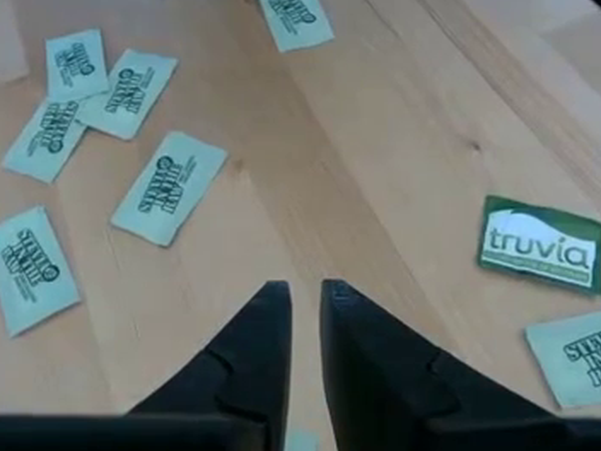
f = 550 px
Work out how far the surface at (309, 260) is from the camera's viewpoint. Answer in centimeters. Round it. ~26 centimeters
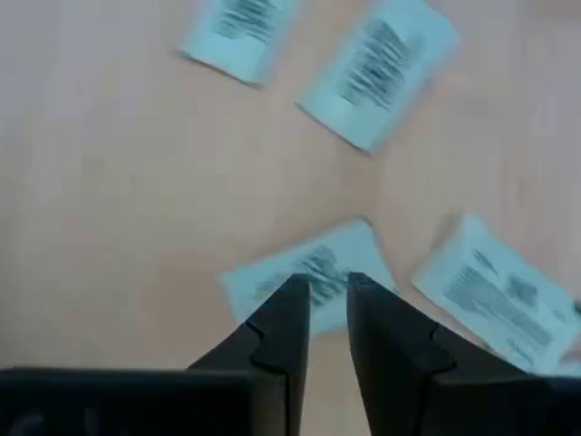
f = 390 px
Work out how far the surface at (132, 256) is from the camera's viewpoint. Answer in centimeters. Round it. ~15 centimeters
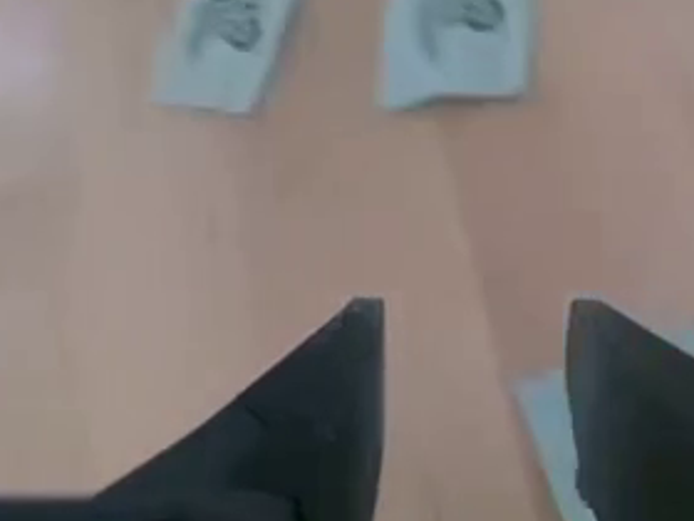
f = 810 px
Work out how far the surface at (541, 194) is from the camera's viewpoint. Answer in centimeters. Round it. ~16 centimeters
